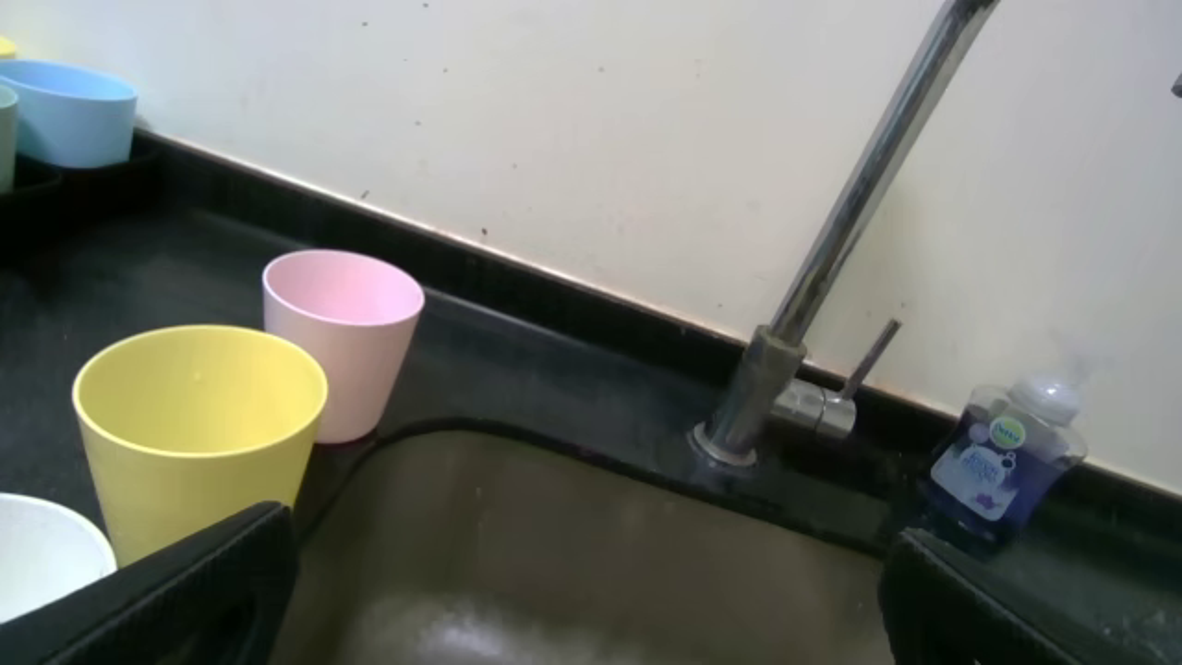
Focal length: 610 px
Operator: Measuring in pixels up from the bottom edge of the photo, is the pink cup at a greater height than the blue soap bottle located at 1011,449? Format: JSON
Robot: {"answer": "yes"}
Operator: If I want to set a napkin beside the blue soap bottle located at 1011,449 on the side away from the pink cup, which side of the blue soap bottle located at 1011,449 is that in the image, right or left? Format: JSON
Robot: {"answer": "right"}
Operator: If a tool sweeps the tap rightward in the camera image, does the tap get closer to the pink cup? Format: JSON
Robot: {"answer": "no"}
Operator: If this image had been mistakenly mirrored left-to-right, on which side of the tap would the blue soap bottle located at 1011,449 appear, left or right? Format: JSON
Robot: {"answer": "left"}
